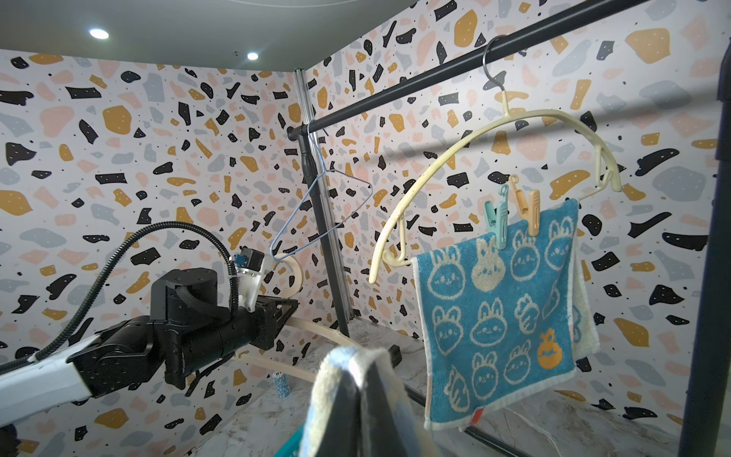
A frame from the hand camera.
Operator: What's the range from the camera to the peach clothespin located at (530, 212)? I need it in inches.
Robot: About 12.4 in.
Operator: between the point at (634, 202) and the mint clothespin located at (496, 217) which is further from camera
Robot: The point at (634, 202), by depth.
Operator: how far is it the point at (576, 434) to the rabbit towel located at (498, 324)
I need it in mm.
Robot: Close to 432 mm.
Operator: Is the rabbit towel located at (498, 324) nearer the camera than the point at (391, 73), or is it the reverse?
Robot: The rabbit towel located at (498, 324).
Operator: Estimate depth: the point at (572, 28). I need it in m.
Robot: Estimated at 0.241 m.
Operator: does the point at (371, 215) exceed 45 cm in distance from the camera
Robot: yes
